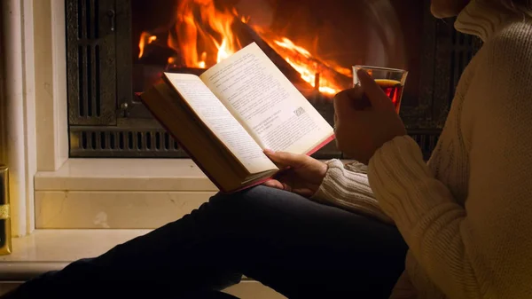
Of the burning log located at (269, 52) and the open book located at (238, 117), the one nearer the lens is the open book.
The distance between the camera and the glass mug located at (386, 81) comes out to 1.47m.
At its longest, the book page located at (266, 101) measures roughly 0.20m.
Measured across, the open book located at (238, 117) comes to 0.23m.
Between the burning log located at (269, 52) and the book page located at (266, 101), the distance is 0.73m.
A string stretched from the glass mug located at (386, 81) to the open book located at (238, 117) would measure 0.25m.
